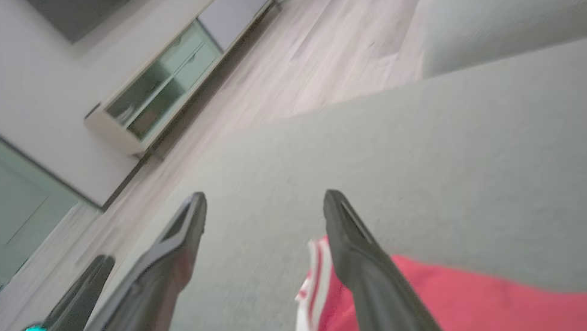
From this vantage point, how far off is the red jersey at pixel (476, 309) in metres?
about 0.15 m
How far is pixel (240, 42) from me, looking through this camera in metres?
about 2.99 m
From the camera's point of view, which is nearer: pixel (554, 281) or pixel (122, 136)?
pixel (554, 281)
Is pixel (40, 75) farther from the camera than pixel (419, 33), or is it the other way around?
pixel (40, 75)
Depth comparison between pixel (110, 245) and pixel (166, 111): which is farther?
pixel (166, 111)
